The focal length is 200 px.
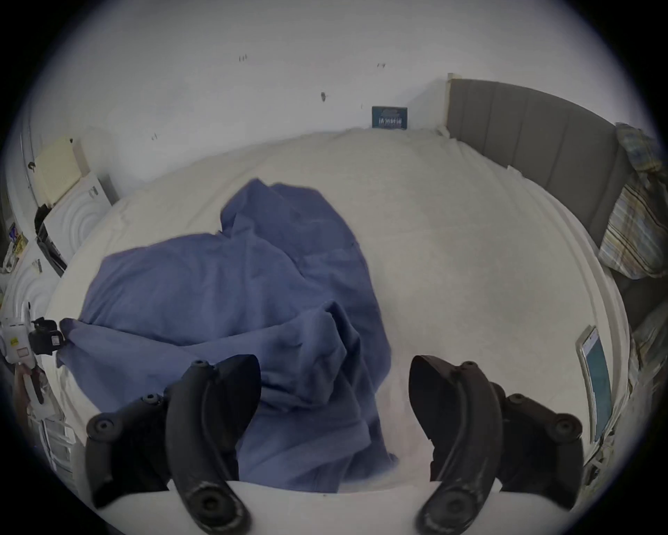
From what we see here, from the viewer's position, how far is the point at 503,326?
146mm

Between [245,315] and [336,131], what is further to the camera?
[336,131]

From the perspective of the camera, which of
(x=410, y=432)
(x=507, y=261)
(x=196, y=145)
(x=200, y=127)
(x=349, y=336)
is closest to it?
(x=410, y=432)

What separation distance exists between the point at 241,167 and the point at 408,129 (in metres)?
0.80

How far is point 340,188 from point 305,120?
2.285 feet

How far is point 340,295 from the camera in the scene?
0.659 feet

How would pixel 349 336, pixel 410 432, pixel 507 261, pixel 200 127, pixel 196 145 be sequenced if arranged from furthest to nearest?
pixel 196 145
pixel 200 127
pixel 507 261
pixel 349 336
pixel 410 432

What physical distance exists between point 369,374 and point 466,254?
0.18m

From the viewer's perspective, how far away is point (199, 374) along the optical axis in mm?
69

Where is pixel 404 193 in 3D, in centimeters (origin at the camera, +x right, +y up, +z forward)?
(12.0, 12.7, 30.9)

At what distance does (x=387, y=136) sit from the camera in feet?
2.02

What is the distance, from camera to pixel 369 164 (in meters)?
0.40

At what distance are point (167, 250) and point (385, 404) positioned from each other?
352 millimetres

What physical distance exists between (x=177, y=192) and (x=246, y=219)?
1.539ft

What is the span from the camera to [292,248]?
0.713 ft

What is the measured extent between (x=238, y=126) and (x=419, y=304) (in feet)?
3.46

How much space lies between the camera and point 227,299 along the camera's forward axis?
0.706 feet

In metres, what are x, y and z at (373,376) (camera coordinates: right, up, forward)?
(0.032, -0.088, 0.144)

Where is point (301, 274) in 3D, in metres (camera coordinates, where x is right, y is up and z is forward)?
(-0.037, -0.008, 0.223)

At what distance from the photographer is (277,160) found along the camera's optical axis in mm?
488

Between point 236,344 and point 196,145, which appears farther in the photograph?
point 196,145

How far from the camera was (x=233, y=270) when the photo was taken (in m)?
0.23

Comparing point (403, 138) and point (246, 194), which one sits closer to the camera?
point (246, 194)
